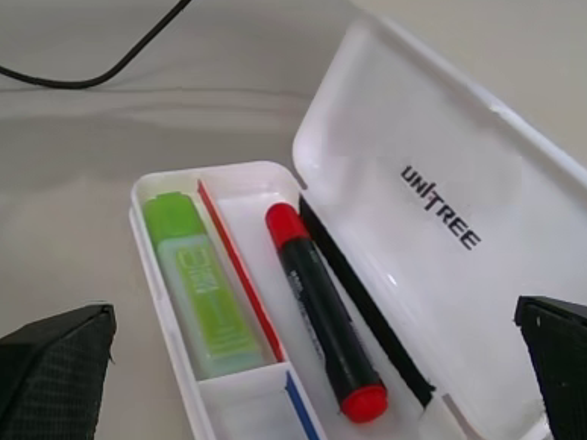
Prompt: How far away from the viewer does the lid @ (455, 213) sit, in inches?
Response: Close to 9.0 inches.

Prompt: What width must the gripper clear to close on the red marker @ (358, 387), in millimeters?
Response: roughly 17 millimeters

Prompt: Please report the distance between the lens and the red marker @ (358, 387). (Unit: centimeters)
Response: The depth is 22.0 centimeters.

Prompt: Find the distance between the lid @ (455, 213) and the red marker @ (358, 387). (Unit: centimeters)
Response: That's roughly 7.6 centimeters.

